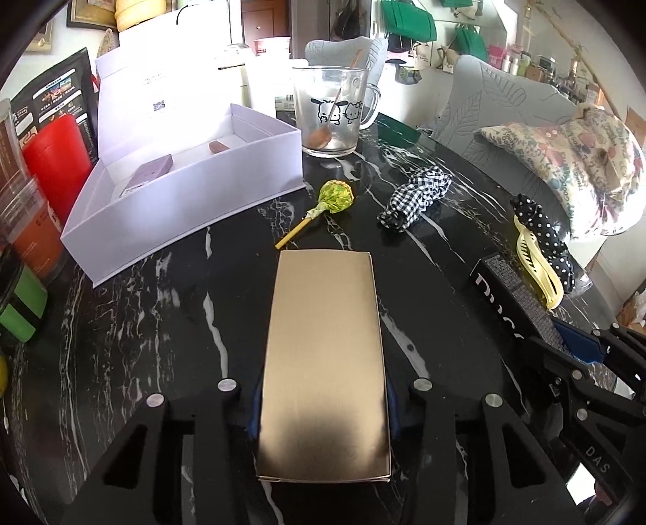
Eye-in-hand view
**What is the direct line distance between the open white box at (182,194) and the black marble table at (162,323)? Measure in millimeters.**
96 millimeters

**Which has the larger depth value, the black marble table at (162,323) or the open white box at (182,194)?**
the open white box

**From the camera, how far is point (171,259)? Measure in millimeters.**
169 millimeters

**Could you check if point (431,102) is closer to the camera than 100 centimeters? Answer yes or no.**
no

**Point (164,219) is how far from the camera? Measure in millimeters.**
163 millimeters

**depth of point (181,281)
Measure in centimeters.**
15.6 centimeters

